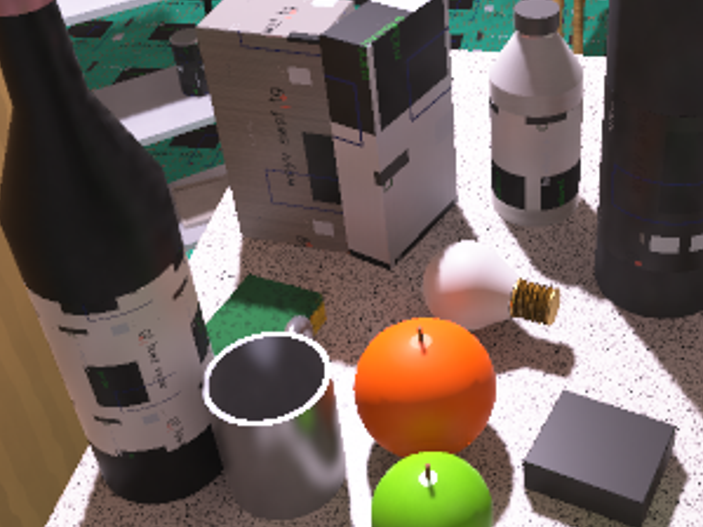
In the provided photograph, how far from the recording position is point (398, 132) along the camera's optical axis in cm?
67.0

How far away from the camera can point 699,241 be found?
0.614 metres

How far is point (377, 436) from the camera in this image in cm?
56.7

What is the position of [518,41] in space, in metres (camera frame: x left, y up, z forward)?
(-0.110, 0.147, 0.673)

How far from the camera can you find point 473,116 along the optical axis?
33.98 inches

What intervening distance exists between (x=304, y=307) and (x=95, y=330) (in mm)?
184

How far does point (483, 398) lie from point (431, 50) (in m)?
0.241

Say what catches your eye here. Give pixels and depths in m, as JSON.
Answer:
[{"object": "bottle", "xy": [97, 248], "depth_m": 0.478}, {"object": "box", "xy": [600, 457], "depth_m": 0.549}]

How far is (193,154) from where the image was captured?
246.9cm

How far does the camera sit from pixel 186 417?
1.843ft

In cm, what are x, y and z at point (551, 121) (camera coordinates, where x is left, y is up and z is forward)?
(-13.4, 9.6, 68.3)

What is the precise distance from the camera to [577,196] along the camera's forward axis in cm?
74.4

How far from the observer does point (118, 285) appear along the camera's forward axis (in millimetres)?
494
